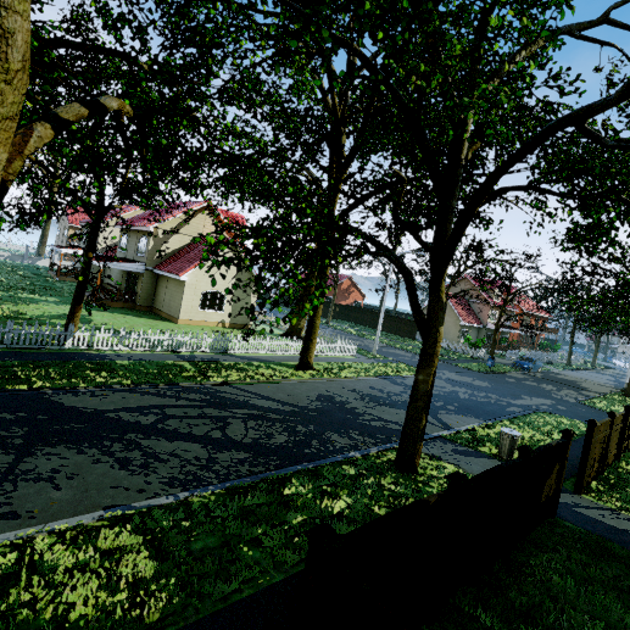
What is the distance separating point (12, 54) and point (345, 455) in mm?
11155

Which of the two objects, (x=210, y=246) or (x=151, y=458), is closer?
(x=210, y=246)

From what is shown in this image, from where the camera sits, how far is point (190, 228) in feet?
104

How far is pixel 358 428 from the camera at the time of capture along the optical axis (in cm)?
1419

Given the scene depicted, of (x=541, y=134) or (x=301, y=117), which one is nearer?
(x=541, y=134)

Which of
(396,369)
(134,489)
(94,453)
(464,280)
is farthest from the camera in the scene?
(464,280)

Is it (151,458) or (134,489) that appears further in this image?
(151,458)

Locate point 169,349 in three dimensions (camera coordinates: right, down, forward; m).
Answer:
(-7.08, 1.62, 19.51)

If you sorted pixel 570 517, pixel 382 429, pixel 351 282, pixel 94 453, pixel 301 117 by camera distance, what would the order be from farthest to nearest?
pixel 351 282
pixel 301 117
pixel 382 429
pixel 570 517
pixel 94 453

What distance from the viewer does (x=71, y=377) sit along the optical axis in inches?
545

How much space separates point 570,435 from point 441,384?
50.6 feet

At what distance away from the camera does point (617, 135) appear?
12476mm

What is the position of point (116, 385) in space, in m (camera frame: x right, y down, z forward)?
(-6.83, 2.40, 13.86)

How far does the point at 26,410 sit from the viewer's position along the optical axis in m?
10.9

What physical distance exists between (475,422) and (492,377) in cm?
1581

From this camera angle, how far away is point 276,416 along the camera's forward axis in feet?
45.4

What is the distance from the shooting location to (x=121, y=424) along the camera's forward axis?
36.1 ft

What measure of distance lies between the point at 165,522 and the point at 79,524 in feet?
4.46

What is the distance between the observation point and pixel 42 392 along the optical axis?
12.2 m

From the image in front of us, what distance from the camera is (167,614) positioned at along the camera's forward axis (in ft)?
18.0

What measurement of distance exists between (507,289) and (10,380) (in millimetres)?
38089

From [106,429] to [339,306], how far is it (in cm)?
4567

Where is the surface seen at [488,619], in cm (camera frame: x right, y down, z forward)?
(267, 466, 618)
